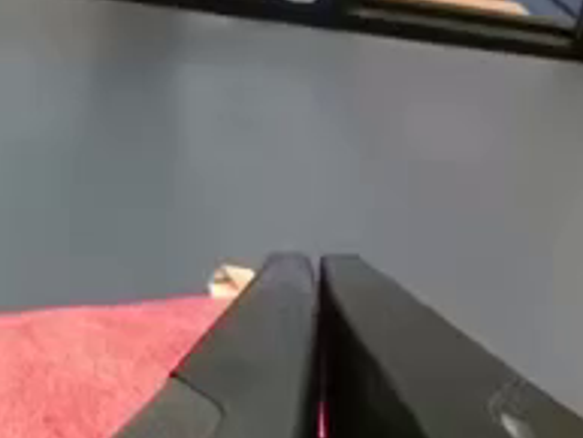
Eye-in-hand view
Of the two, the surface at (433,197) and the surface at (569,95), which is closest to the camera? the surface at (433,197)
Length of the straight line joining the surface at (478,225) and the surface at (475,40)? 11.9 in
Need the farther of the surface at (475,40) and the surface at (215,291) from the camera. the surface at (475,40)
